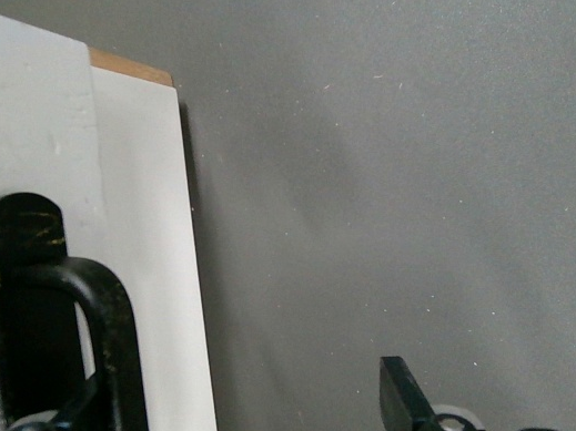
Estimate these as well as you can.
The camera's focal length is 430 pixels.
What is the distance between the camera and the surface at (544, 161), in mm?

220 millimetres.

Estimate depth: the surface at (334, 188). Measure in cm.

25.6 centimetres.

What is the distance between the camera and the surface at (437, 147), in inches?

9.3 inches.

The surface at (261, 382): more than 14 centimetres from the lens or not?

Yes.

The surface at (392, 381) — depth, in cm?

13.1 centimetres.

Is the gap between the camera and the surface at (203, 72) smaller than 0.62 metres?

Yes.

